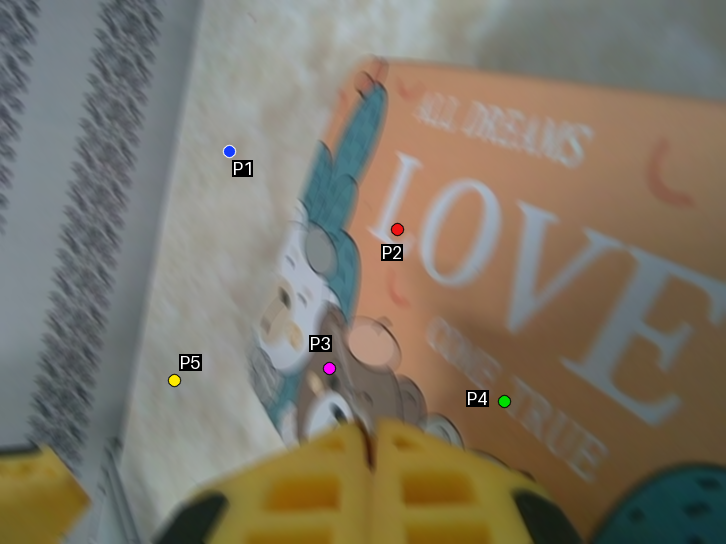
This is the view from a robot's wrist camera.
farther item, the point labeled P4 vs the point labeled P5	the point labeled P5
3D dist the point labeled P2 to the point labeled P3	4.9 cm
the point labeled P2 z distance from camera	12.2 cm
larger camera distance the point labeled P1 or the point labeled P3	the point labeled P1
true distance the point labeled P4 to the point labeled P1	40.7 cm
